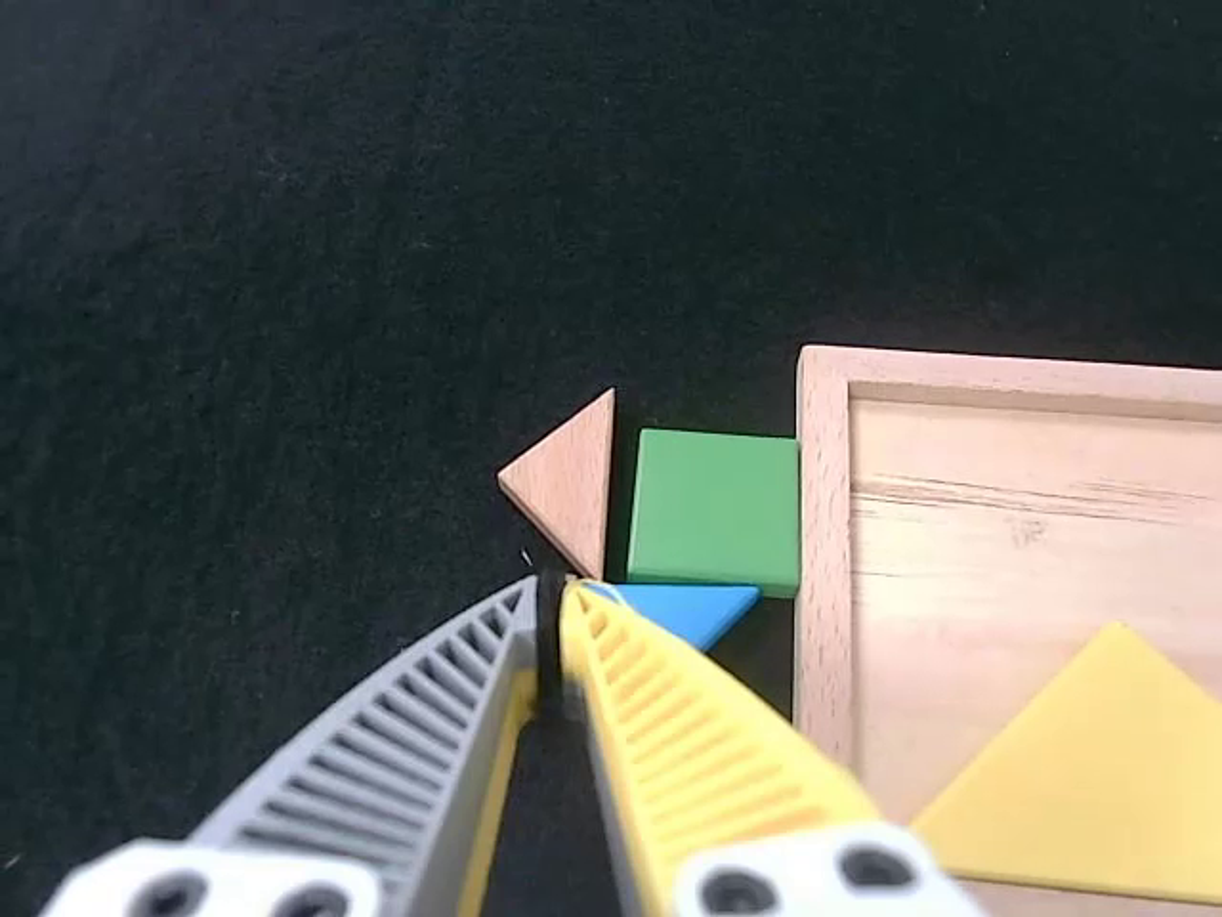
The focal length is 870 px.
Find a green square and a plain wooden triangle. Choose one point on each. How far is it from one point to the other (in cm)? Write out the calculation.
Green square: at (715, 507), depth ~ 18.6 cm
Plain wooden triangle: at (569, 495), depth ~ 19.0 cm
Gap in the image plane ~ 3.1 cm
Depth gap = 19.0 - 18.6 = 0.4 cm
Distance = sqrt(gap in the image plane**2 + depth gap**2) = sqrt(3.1**2 + 0.4**2) = 3.1 cm
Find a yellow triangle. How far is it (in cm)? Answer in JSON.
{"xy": [1091, 767], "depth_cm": 16.0}
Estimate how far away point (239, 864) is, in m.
0.073
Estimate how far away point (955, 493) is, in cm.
19.0
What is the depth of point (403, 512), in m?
0.193
